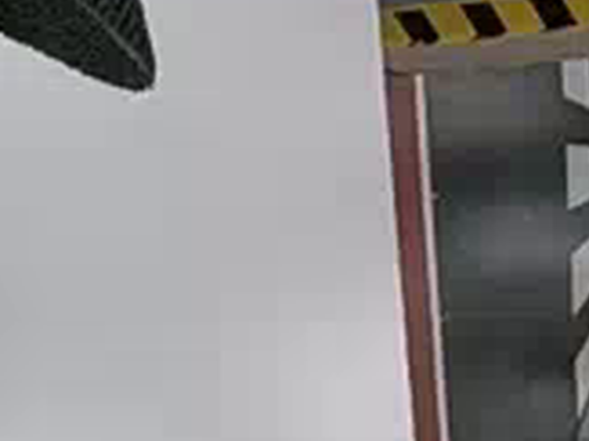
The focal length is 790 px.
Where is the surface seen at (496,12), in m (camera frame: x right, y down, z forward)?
(0.540, -0.557, 2.076)

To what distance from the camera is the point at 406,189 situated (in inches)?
115.54

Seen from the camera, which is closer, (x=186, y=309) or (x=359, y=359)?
(x=186, y=309)

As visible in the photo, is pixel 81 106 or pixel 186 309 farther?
pixel 186 309

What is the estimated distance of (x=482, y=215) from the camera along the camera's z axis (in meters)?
3.851

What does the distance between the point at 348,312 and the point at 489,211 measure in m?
3.596

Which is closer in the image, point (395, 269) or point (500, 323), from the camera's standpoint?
point (395, 269)

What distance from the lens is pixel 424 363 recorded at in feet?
9.779

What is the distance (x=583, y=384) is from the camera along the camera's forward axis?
20.891ft

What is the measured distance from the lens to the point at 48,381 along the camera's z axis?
0.312 m

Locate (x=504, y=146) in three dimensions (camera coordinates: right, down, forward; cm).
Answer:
(118.3, -42.6, 435.0)

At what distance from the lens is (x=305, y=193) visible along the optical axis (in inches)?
19.58

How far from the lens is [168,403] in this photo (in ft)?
1.217

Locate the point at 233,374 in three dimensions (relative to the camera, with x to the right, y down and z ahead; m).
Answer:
(-0.030, 0.080, 0.418)

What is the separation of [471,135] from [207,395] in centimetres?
350.6

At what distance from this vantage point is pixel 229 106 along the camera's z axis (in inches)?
16.91

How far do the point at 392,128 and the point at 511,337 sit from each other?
194.6 cm

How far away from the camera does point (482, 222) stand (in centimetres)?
384.4

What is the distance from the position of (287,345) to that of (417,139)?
2.677m

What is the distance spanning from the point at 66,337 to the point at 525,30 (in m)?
1.948

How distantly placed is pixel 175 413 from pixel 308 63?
23.9 cm

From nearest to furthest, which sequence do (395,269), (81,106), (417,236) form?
(81,106) < (395,269) < (417,236)

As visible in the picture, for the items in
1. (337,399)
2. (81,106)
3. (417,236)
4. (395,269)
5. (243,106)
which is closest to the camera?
(81,106)
